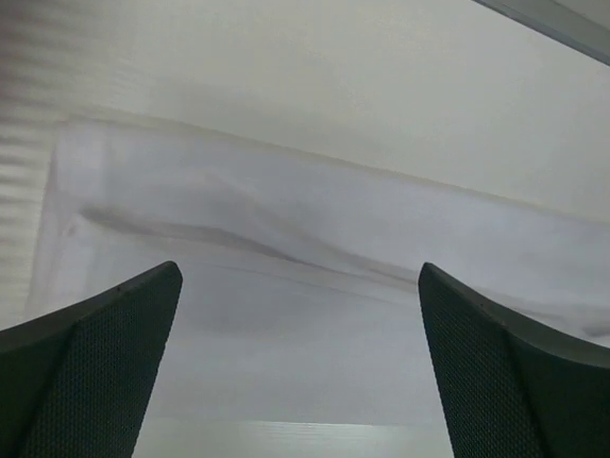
Operator: Which is the more faraway one, the point at (358,260) or the point at (578,158)? Answer in a sentence.
Robot: Of the pair the point at (358,260) and the point at (578,158), the one farther out is the point at (578,158).
Operator: Depth-wise, the point at (269,155) or the point at (435,206): which comes first? Answer in a sentence.
Robot: Out of the point at (269,155) and the point at (435,206), closest to the camera is the point at (269,155).
Operator: the depth at the point at (590,254)? Answer in a sentence.
Robot: The camera sees the point at (590,254) at a depth of 14.8 inches.
Operator: How far does the point at (269,155) sit from the point at (590,254)? Answer in a sentence.
Robot: The actual distance between the point at (590,254) and the point at (269,155) is close to 12.4 inches.
Operator: Find the depth of the point at (154,170). Answer in a sentence.
Robot: The camera is separated from the point at (154,170) by 9.5 inches.
Operator: Estimate how far from the lens the point at (264,315) is. Answer in a sentence.
Robot: The distance between the lens and the point at (264,315) is 10.8 inches.
Operator: The point at (358,260) is how far from the point at (264,315)? Answer in a sentence.
Robot: The point at (358,260) lies at a distance from the point at (264,315) of about 3.0 inches.
